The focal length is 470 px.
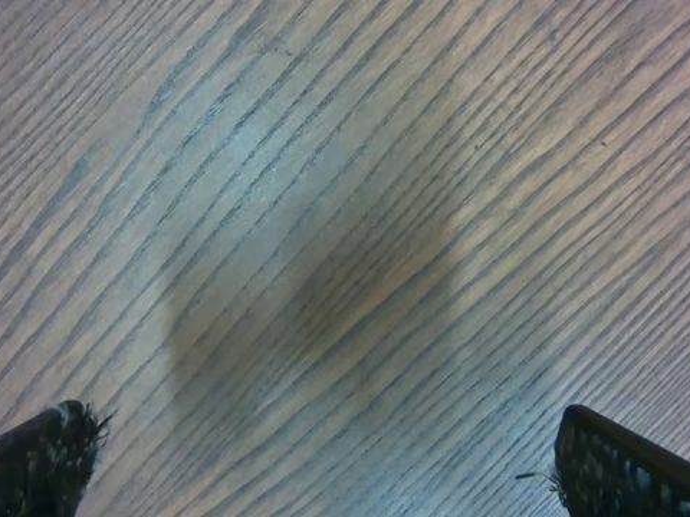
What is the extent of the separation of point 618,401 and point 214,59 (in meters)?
0.217

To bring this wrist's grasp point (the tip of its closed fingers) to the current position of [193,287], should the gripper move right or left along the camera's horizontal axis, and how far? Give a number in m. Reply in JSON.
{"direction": "left", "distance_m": 0.058}

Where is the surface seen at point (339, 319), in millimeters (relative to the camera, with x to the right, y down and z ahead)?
(-2, 25, 189)

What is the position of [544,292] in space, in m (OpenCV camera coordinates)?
(0.082, 0.014, 0.194)

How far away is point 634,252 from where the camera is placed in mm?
195

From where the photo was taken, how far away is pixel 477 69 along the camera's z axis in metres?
0.185

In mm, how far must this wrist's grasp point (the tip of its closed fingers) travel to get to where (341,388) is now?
98

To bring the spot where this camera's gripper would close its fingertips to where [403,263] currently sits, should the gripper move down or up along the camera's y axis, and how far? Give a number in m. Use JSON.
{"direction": "up", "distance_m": 0.032}

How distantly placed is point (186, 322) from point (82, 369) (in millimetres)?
46

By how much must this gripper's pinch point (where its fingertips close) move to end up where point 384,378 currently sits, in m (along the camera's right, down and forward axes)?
(0.019, 0.015, 0.097)

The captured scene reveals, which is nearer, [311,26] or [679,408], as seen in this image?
[311,26]

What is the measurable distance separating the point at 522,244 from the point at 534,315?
0.097ft

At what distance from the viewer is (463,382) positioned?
194 mm

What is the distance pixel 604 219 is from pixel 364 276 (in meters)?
0.101

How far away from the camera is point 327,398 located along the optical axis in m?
0.191

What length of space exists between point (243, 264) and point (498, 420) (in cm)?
12.4

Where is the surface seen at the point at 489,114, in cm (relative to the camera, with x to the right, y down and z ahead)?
(5.7, -5.8, 18.7)

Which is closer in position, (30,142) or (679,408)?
(30,142)

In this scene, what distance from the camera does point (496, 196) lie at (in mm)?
189

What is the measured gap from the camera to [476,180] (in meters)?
0.188

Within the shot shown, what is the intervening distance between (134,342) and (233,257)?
0.053 meters

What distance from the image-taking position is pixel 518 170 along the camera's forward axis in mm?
189

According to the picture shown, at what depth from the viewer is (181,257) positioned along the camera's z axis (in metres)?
0.183

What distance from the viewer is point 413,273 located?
0.622ft
